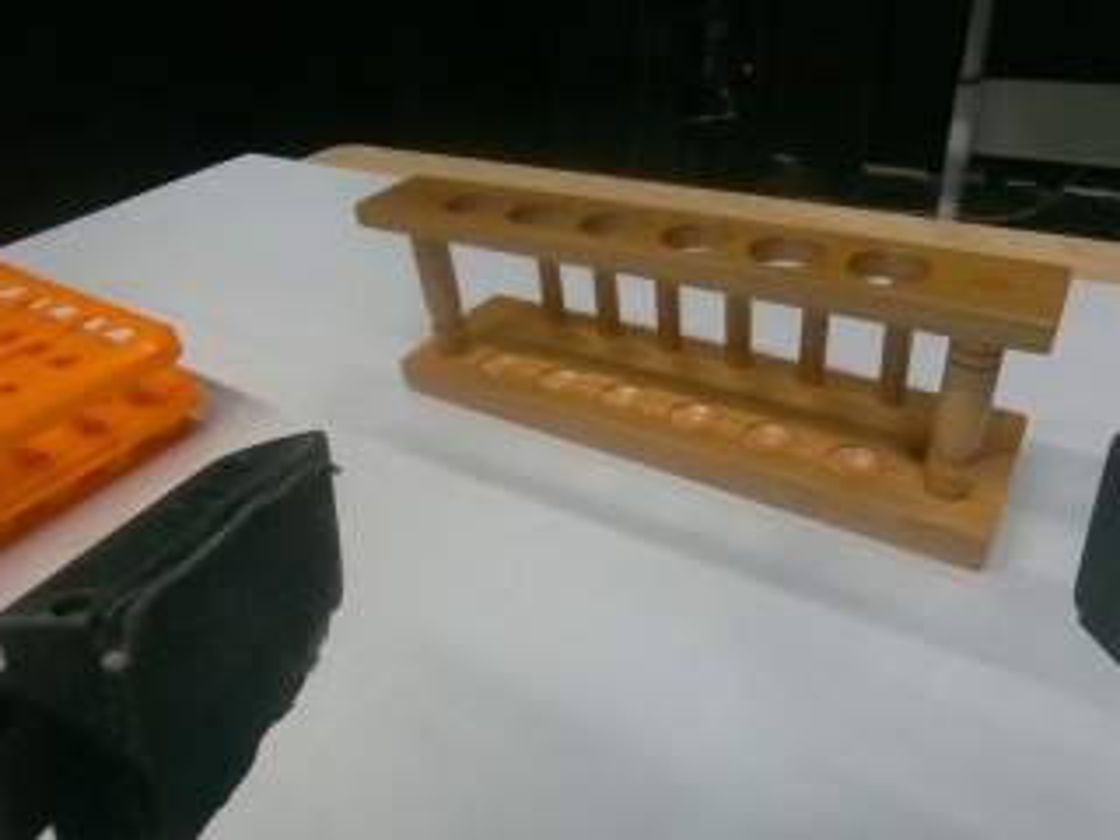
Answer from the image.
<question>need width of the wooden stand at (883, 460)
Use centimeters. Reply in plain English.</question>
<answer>Edge to edge, the wooden stand at (883, 460) spans 8.8 cm.</answer>
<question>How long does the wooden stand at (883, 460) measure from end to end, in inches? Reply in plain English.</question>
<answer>Measured end to end, the wooden stand at (883, 460) is approximately 9.0 in.</answer>
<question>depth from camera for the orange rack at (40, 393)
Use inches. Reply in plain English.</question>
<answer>In camera coordinates, the orange rack at (40, 393) has a depth of 10.5 in.</answer>
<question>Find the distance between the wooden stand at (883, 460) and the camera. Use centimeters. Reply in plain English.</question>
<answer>In camera coordinates, the wooden stand at (883, 460) has a depth of 25.2 cm.</answer>
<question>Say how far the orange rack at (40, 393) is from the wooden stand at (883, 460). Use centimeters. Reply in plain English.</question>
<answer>The estimated distance from the wooden stand at (883, 460) to the orange rack at (40, 393) is 29.3 cm.</answer>
